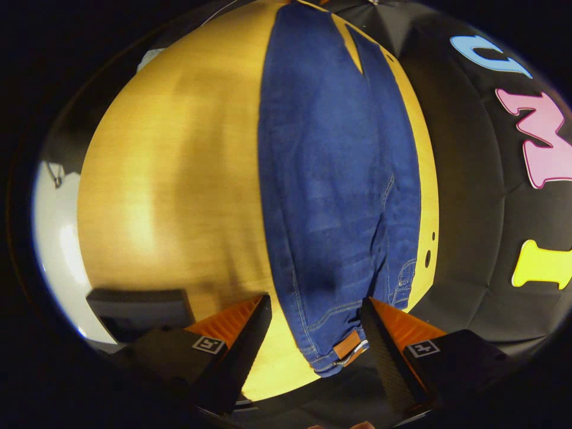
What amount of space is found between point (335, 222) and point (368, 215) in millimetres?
58

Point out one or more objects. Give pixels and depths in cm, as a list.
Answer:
- jeans (337, 179): 17.8 cm
- table (170, 179): 10.8 cm

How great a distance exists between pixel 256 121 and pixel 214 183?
6.7 centimetres

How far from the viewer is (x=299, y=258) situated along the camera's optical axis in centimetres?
15.5

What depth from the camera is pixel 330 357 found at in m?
0.164

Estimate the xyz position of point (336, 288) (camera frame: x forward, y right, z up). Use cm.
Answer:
(17.6, 4.9, -8.5)

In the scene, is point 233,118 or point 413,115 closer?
point 233,118

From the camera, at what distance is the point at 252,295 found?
0.137 metres

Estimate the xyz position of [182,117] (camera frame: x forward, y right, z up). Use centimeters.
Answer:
(10.6, -7.8, 7.8)

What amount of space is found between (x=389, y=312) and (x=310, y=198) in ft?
0.394

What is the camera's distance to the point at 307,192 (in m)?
0.159

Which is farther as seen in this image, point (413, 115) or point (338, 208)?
point (413, 115)

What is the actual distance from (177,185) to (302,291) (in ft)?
0.451

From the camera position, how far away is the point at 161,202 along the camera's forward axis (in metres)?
0.106

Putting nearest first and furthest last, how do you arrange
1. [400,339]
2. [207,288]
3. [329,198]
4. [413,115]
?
1. [400,339]
2. [207,288]
3. [329,198]
4. [413,115]

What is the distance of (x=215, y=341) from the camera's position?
70 millimetres

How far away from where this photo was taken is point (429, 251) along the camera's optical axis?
40.7 cm

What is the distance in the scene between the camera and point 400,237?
261mm
